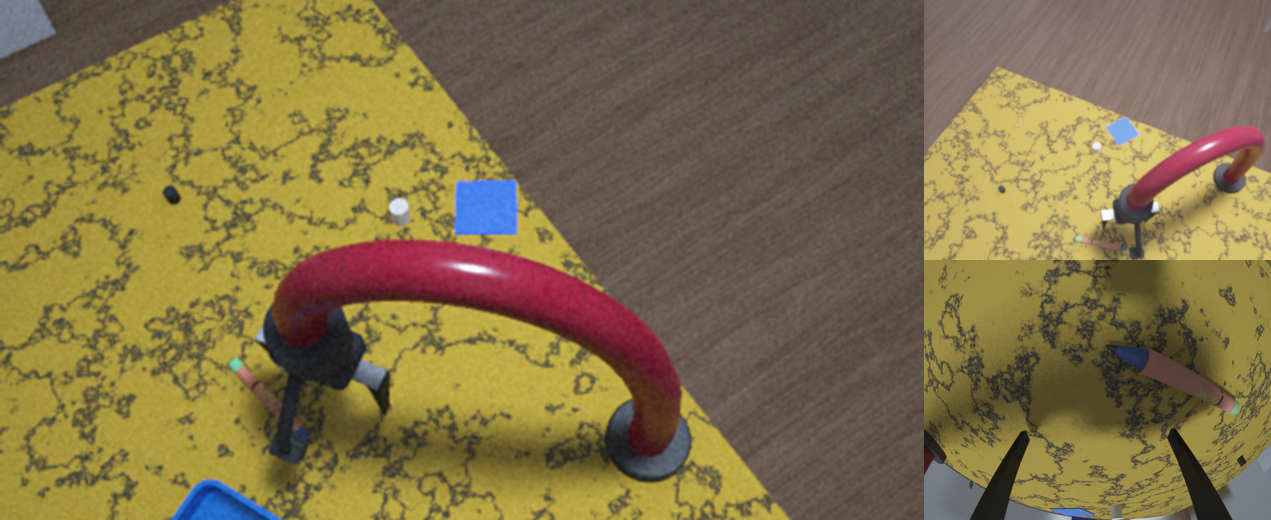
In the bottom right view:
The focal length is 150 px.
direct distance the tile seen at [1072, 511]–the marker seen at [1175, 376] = 33.7 centimetres.
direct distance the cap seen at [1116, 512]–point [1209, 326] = 30.6 centimetres.
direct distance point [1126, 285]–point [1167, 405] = 8.5 centimetres.
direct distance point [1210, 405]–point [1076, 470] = 14.9 centimetres.
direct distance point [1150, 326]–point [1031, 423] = 10.7 centimetres.
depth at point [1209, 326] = 7.0 centimetres.
